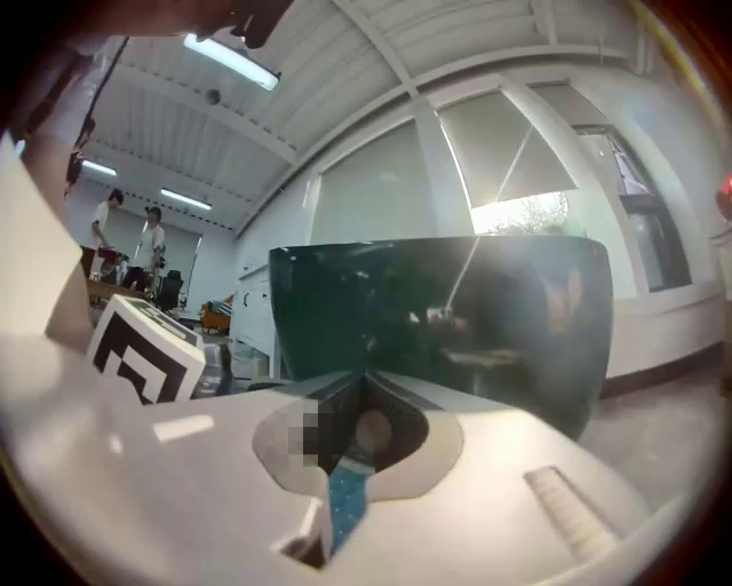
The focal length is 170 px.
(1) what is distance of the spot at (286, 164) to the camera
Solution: 238.4 centimeters
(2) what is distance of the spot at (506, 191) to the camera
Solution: 86.0 centimeters
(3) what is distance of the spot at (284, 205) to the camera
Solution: 243.7 centimeters
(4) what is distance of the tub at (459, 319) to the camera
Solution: 28.0 centimeters
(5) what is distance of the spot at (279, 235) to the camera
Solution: 225.8 centimeters
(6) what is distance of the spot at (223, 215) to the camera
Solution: 356.5 centimeters
